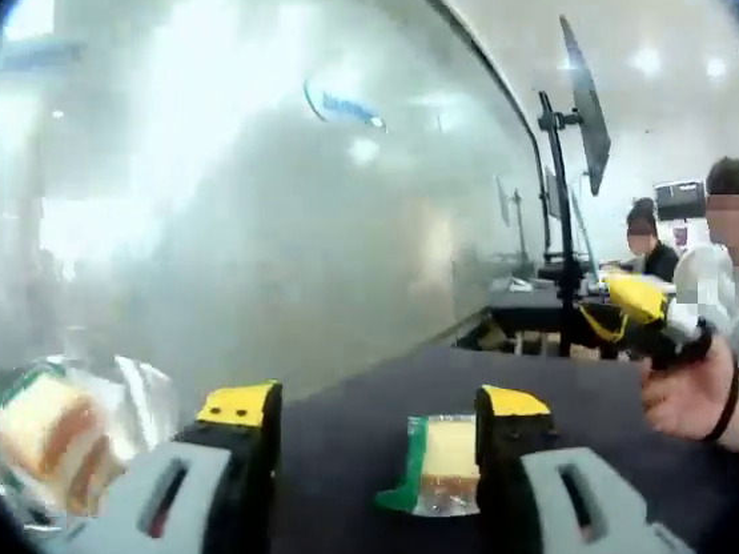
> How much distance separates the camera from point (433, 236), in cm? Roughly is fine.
Approximately 76cm.
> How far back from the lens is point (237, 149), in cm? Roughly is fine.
Approximately 35cm.
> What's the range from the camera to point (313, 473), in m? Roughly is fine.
Approximately 0.25m.
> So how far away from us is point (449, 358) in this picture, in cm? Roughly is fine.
Approximately 57cm.
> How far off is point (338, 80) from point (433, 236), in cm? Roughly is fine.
Approximately 47cm.
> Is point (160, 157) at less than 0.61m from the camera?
Yes.
